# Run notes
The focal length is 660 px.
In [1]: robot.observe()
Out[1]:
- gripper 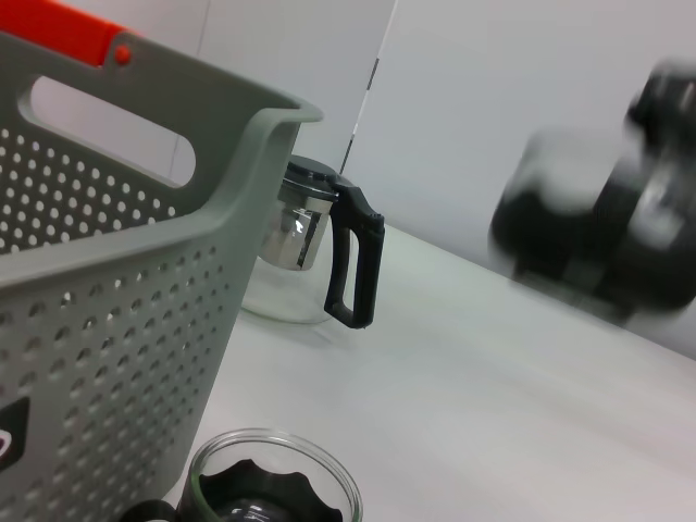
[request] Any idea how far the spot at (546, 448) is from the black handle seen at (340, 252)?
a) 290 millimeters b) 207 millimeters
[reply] b)
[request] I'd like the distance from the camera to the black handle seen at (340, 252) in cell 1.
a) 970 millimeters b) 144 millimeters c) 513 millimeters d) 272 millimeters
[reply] c)
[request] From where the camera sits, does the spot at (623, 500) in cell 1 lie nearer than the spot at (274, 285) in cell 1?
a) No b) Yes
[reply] b)
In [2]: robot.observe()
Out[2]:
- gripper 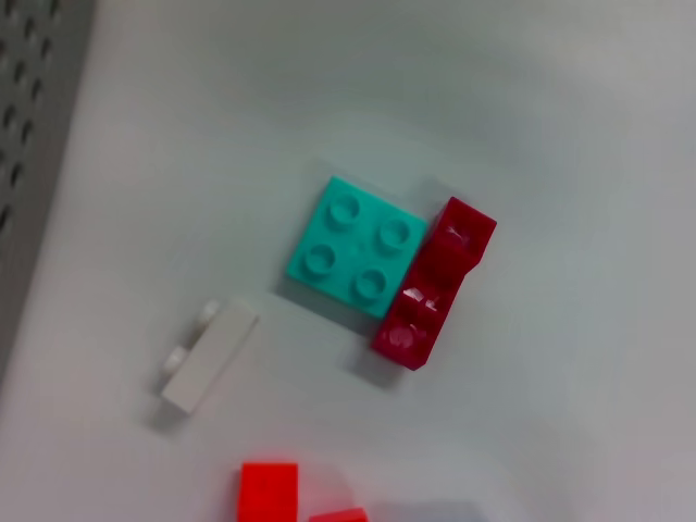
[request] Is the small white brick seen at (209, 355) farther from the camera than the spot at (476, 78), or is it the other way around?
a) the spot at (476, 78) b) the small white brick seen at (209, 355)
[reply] a)
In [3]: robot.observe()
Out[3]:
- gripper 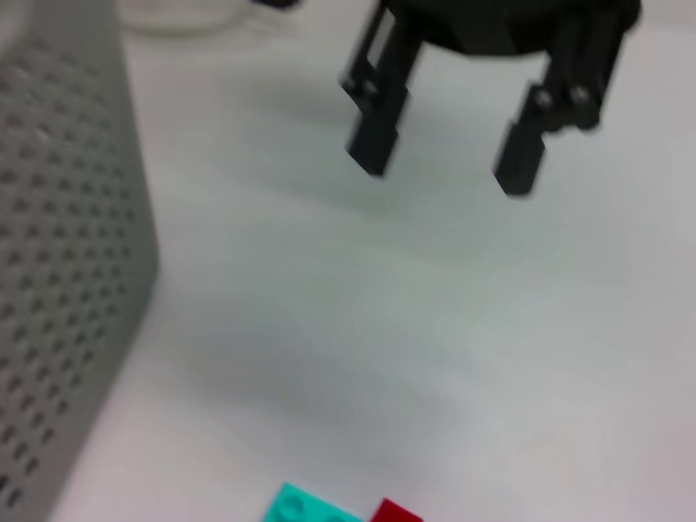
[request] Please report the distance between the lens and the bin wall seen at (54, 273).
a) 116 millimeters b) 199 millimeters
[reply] b)
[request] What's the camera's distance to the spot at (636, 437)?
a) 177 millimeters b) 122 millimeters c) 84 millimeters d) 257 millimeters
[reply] d)
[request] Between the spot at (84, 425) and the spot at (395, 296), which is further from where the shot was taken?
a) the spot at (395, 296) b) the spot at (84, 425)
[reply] a)
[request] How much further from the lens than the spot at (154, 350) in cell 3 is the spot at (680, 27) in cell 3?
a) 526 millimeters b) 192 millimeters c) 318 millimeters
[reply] b)
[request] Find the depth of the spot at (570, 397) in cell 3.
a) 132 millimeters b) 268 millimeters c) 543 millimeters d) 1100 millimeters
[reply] b)
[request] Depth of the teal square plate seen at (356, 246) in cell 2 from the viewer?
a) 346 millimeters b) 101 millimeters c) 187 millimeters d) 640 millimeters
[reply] c)
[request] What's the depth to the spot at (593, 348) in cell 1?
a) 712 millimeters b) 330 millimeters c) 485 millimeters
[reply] a)
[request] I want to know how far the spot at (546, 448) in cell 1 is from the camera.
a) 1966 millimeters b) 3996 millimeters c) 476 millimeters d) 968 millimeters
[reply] c)
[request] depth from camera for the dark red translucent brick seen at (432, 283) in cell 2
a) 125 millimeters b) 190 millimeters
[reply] b)
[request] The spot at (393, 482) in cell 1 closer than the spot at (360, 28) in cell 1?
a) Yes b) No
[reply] a)
